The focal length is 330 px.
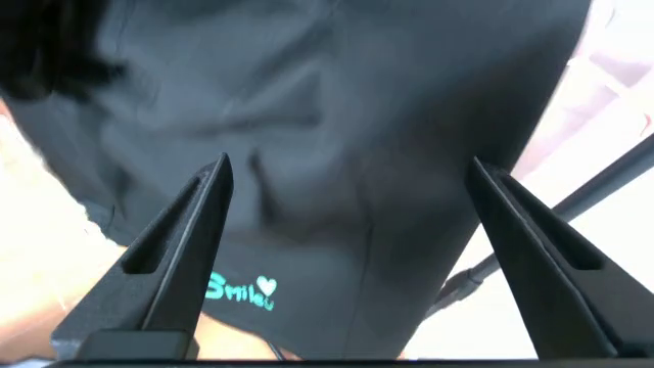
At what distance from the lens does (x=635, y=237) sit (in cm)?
53.5

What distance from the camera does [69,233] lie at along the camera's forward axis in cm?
120.0

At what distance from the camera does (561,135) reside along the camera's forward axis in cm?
53.7

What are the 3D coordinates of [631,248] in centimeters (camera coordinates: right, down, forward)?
(50.5, 10.7, 53.9)

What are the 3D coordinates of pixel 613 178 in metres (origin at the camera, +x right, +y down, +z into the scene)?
(0.243, -0.005, 0.275)

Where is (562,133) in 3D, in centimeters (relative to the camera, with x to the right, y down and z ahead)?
(38.6, -8.3, 53.4)

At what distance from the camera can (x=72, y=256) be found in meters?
1.154

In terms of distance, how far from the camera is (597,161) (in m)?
0.540

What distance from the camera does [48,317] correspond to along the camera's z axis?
40.95 inches

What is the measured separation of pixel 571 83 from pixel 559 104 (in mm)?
35

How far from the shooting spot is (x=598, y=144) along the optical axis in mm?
518

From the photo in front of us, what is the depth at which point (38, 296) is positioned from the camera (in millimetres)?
1067

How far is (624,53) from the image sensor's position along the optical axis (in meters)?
0.442

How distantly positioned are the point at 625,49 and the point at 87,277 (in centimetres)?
148.6
